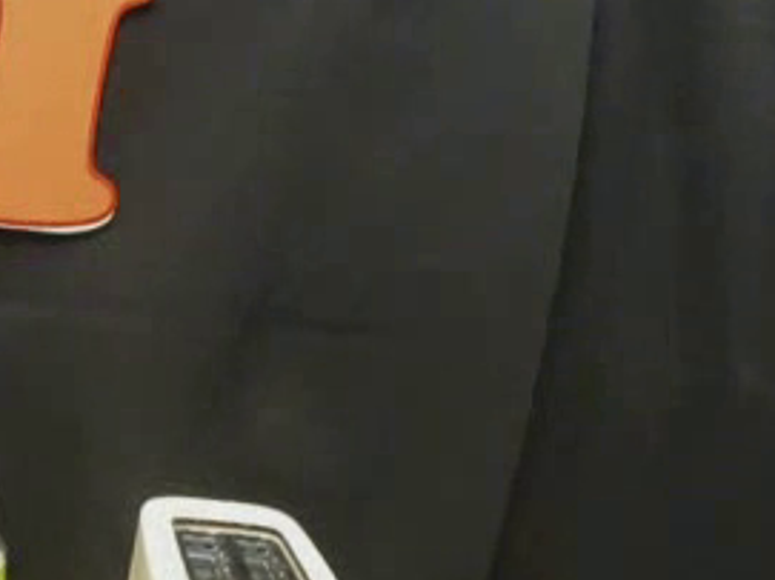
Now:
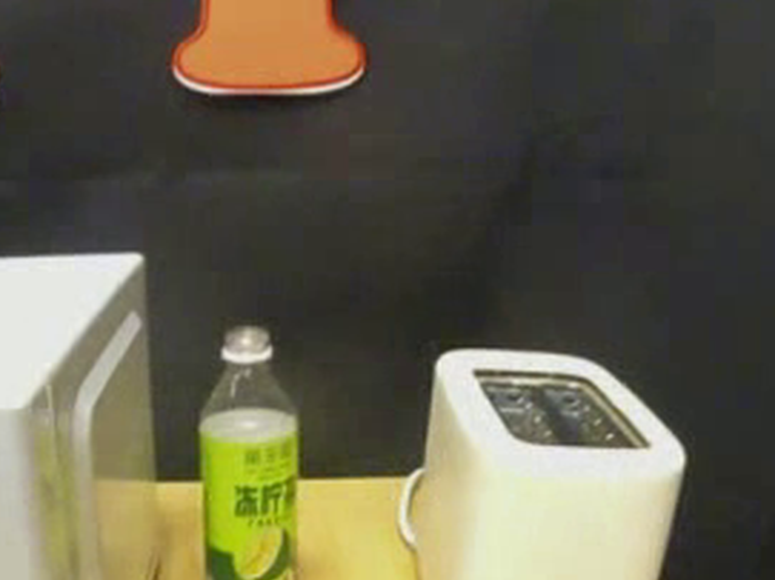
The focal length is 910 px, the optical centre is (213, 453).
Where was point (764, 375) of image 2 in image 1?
[460, 522]
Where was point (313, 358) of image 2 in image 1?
[33, 485]
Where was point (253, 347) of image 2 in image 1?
out of view
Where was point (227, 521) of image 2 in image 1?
out of view
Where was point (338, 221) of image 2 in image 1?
[67, 353]
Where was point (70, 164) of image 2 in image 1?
out of view
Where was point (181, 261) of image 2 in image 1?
out of view
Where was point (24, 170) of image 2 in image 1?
out of view
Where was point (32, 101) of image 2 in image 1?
out of view
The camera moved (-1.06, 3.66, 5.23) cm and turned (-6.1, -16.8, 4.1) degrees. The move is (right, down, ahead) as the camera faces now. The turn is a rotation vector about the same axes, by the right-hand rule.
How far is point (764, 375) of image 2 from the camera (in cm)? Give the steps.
Same point in image 1: (460, 522)
Lens distortion: too large to triangulate
Depth ≈ 76.5 cm
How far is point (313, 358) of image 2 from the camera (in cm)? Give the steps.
Same point in image 1: (33, 485)
Lens distortion: too large to triangulate
Depth ≈ 80.6 cm
